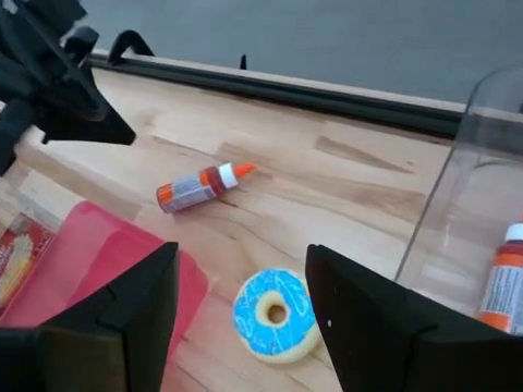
Question: If the photo were rotated a quarter turn clockwise, would the pink tray seen at (99, 245) end up nearer the bottom or top?
Answer: top

Question: If y counts upward from the bottom of the image, does min(y of the food-colour bottle seen at (206, 184), y of the blue donut) equal the y of the food-colour bottle seen at (206, 184)?
Answer: no

